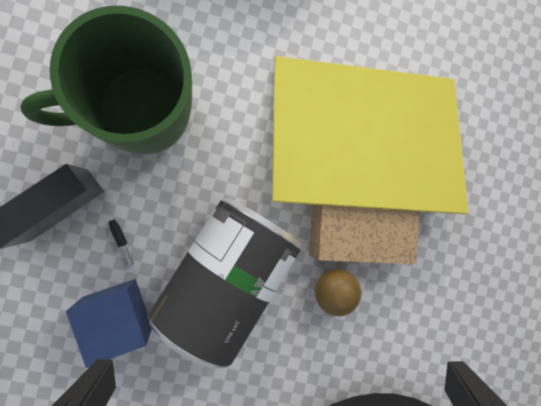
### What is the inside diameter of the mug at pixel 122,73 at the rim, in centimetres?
7 centimeters.

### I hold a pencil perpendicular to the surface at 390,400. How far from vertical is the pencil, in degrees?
14 degrees.

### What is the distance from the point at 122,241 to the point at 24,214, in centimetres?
8 centimeters.

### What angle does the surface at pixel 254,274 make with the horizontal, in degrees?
14 degrees.

